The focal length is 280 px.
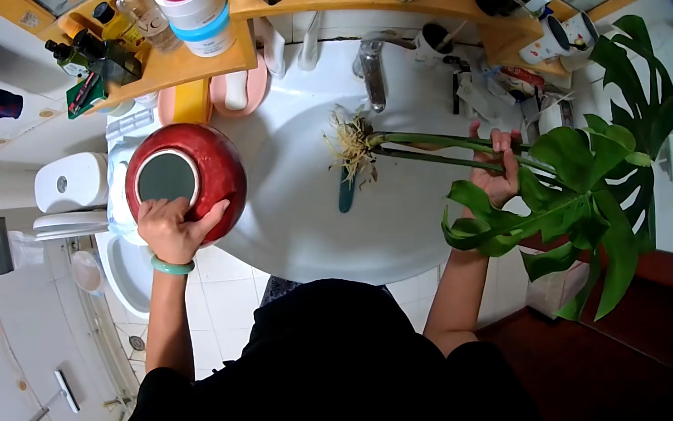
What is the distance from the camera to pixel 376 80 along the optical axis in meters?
0.48

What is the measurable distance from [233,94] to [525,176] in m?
0.50

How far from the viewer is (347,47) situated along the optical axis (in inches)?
21.43

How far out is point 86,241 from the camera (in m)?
1.24

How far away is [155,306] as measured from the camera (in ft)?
1.06

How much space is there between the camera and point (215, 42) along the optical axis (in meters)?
0.29

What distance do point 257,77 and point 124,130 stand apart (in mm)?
330

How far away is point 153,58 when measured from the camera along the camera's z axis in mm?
313

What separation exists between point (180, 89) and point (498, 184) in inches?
22.93

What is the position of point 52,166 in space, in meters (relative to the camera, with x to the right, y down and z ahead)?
(-0.912, -0.134, 0.541)

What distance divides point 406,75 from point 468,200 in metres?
0.37

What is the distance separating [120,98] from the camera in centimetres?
31.4

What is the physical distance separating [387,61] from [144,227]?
57.0cm

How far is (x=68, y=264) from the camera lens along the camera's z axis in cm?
95.1

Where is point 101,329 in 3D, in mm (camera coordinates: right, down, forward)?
(-1369, 751, 1114)

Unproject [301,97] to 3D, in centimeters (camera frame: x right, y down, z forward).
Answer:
(-6.7, -22.8, 53.1)

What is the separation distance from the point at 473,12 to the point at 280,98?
399 millimetres

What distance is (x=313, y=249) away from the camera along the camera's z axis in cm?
58.8
